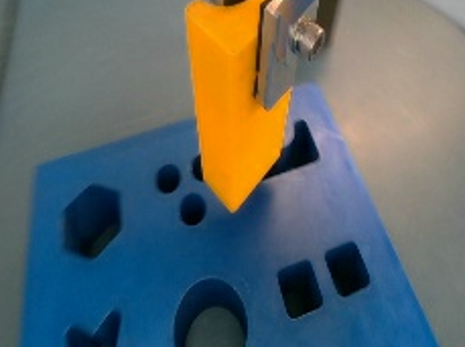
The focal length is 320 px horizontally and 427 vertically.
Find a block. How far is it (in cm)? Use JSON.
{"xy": [240, 141], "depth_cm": 15.7}
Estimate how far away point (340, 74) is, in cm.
34.5
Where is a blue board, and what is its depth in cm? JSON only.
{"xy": [128, 246], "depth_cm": 20.8}
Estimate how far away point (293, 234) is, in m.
0.210
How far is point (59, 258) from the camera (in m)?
0.205
